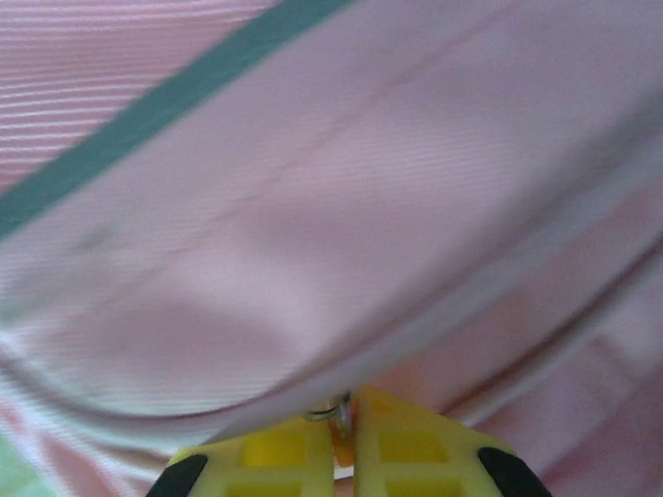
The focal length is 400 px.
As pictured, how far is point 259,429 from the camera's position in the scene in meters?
0.073

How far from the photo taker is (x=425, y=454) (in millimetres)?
72

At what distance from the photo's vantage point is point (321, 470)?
6.1 centimetres

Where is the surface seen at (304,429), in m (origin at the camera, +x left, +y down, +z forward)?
(0.005, 0.032, 0.072)

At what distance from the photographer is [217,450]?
65 mm

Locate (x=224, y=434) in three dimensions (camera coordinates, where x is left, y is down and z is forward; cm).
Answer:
(2.0, 3.3, 7.2)

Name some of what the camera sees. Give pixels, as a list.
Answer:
- bag [363,207]
- small metal ring [334,412]

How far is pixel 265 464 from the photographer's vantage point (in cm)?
7.4

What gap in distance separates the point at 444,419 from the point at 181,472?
0.148 feet

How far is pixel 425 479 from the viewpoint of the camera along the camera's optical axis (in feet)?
0.190

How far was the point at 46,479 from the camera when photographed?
0.156 metres

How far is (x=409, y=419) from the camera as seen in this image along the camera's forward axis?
0.241 feet
